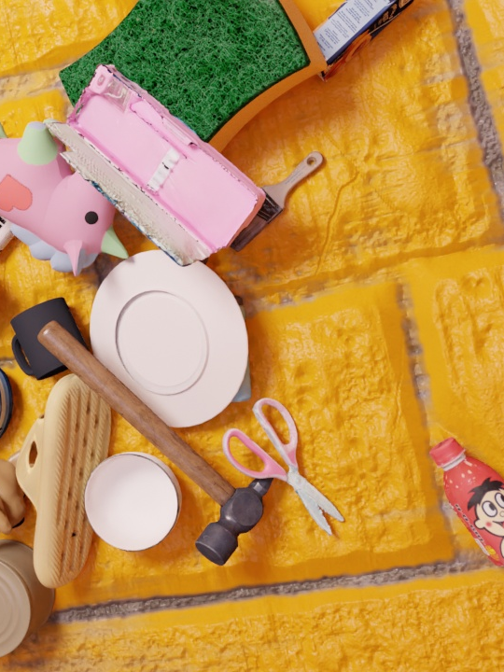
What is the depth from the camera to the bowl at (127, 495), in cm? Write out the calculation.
Edge pixels: (132, 452), (132, 551)
Real size across the view: about 11.7 cm
Apparent size = 551 - 452 = 99 px
Focal length: about 860 px
Distance = focal length * real size / apparent size = 860 * 11.7 / 99 = 101.6 cm
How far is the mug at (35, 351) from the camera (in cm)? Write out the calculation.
Edge pixels: (29, 308), (61, 372)
Real size across the view: about 8.7 cm
Apparent size = sqrt((61 - 29)^2 + (372 - 308)^2) = 72 px
Distance = focal length * real size / apparent size = 860 * 8.7 / 72 = 103.9 cm
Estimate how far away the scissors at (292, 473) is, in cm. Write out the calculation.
Edge pixels: (228, 429), (333, 533)
Real size across the view: about 16.8 cm
Apparent size = sqrt((333 - 228)^2 + (533 - 429)^2) = 148 px
Distance = focal length * real size / apparent size = 860 * 16.8 / 148 = 97.6 cm
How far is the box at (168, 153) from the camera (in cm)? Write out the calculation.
Edge pixels: (76, 102), (234, 239)
Real size across the view: about 21.5 cm
Apparent size = sqrt((234 - 76)^2 + (239 - 102)^2) = 209 px
Distance = focal length * real size / apparent size = 860 * 21.5 / 209 = 88.5 cm
